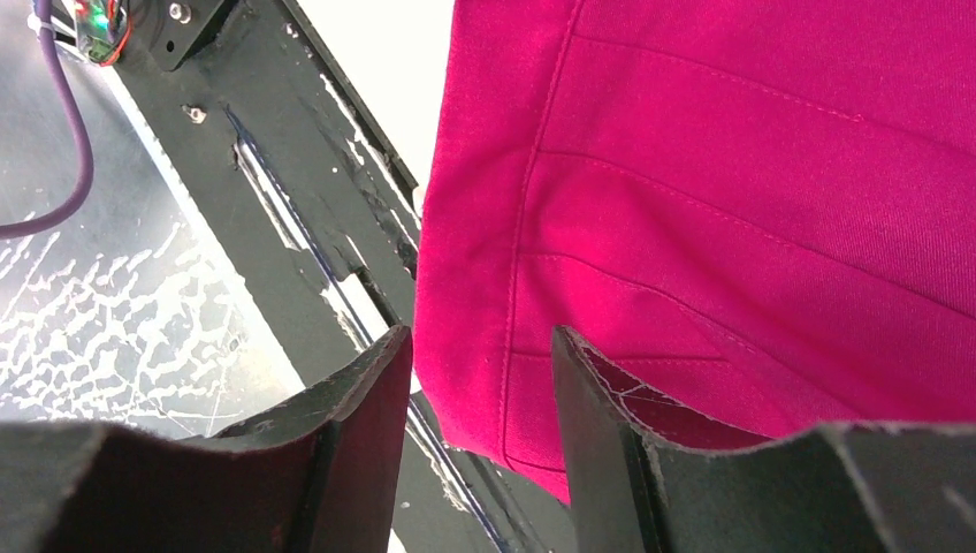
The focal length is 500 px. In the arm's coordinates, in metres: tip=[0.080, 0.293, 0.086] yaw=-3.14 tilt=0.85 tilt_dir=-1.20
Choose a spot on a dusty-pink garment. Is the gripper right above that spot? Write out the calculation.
Dusty-pink garment: pixel (702, 192)
Going straight down, the gripper lands at: (531, 307)
Gap right in the picture ≈ 0.061 m
Gap up in the picture ≈ 0.044 m
Picture right, in the arm's axes = (cos(yaw), sin(yaw)) = (cos(-3.14), sin(-3.14)) = (-1.000, -0.002)
Picture up, in the arm's axes = (-sin(yaw), cos(yaw)) = (0.002, -1.000)
Move = gap right × picture right + gap up × picture up = 0.061 × (-1.000, -0.002) + 0.044 × (0.002, -1.000) = (-0.061, -0.044) m
Target = tip + move = (0.080, 0.293) + (-0.061, -0.044) = (0.019, 0.249) m
Distance to move = √((-0.061)² + (-0.044)²) = 0.075 m
Lined up (within 0.02 m)? 0.075 ≥ 0.02, so no
